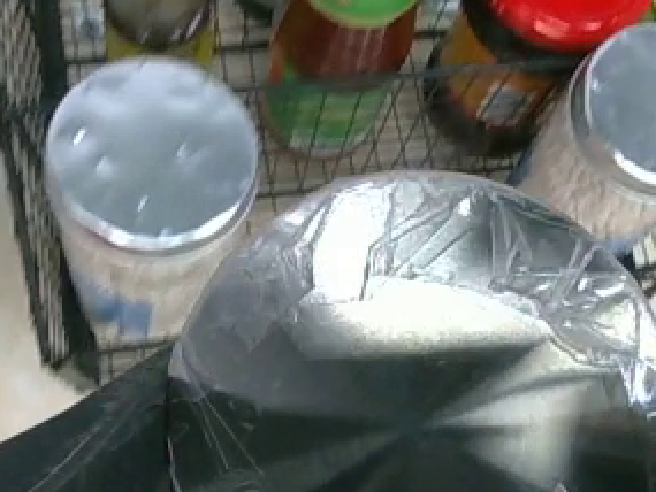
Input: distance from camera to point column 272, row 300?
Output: 12.1cm.
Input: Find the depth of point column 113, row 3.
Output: 30.0cm.
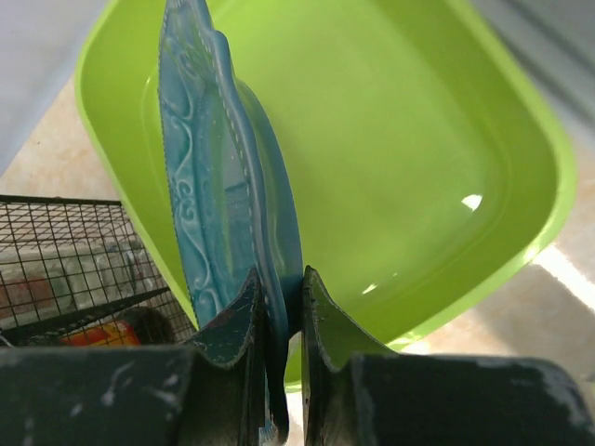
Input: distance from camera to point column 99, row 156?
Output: 31.5cm.
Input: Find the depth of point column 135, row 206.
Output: 30.7cm.
